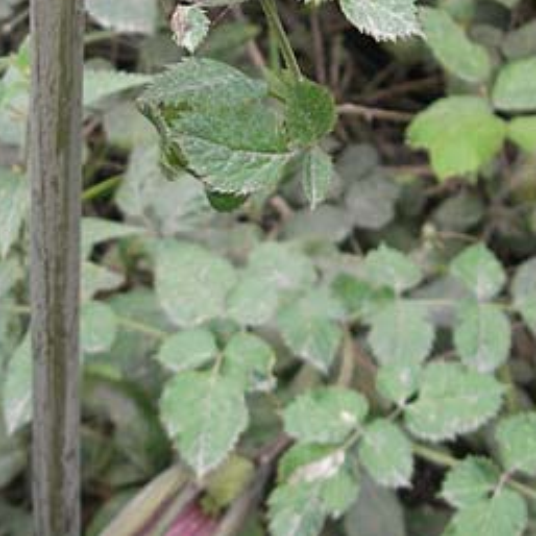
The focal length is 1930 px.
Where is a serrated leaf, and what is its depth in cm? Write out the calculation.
Position in the image: (203, 84)
Edge pixels: (149, 86), (265, 84)
Size in pixels = √((265 - 149)² + (86 - 84)²) = 116 px
Real size ≈ 4.0 cm
Distance = focal length · real size / size in pixels = 1930 · 4.0 / 116 = 66.6 cm
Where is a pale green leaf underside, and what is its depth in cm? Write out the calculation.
Position in the image: (232, 147)
Edge pixels: (174, 130), (286, 161)
Size in pixels = √((286 - 174)² + (161 - 130)²) = 116 px
Real size ≈ 3.9 cm
Distance = focal length · real size / size in pixels = 1930 · 3.9 / 116 = 64.9 cm
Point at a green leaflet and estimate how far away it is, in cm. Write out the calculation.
Position in the image: (203, 418)
Edge pixels: (201, 372), (207, 472)
Size in pixels = √((207 - 201)² + (472 - 372)²) = 100 px
Real size ≈ 5.2 cm
Distance = focal length · real size / size in pixels = 1930 · 5.2 / 100 = 100.4 cm
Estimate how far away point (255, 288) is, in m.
1.091
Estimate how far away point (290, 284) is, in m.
1.128
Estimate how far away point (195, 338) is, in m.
1.043
